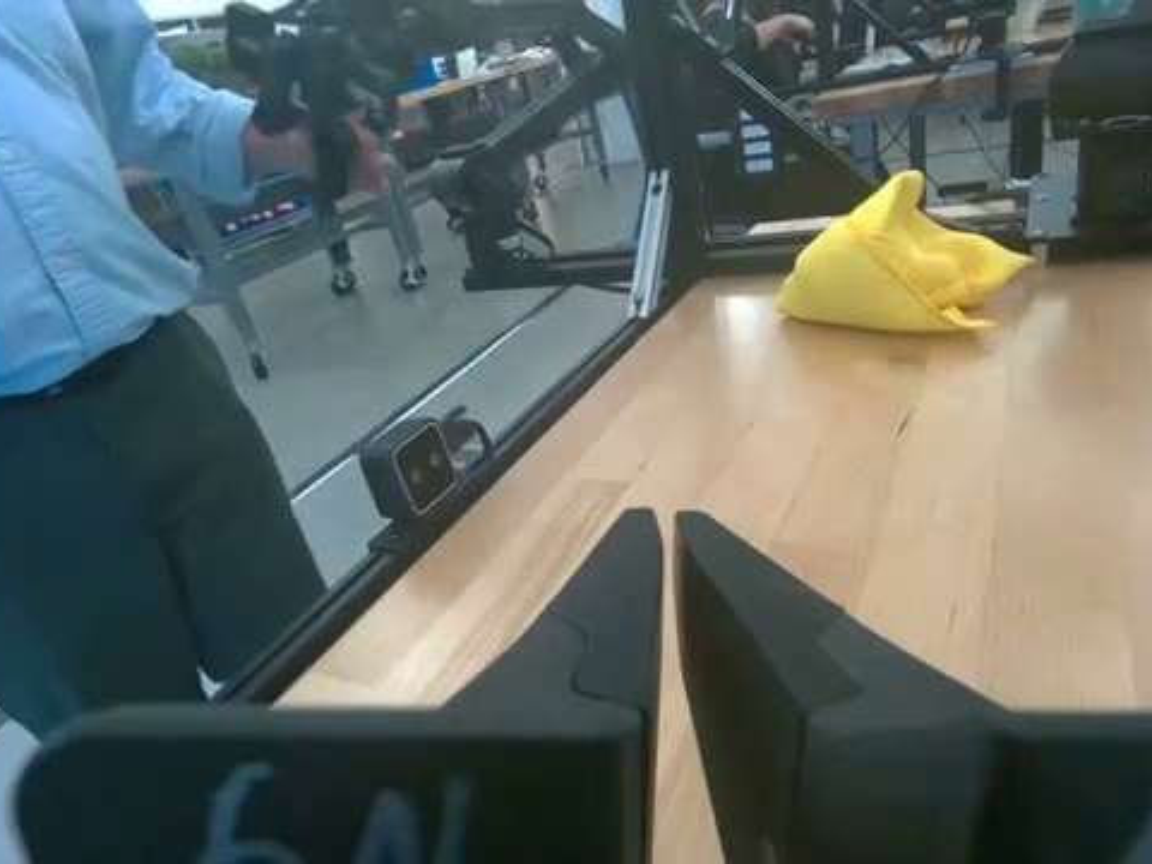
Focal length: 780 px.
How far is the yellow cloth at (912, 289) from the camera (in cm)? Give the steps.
Physical span ~ 11.9 cm
Edge pixels: (831, 226), (962, 328)
Span in the image = sqrt((962 - 831)**2 + (328 - 226)**2) = 166 px
Distance = focal length * physical span / span in the image = 780 * 11.9 / 166 = 55.9 cm
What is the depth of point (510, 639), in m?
0.359
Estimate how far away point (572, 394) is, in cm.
59.6
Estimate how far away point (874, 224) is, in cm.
57.5
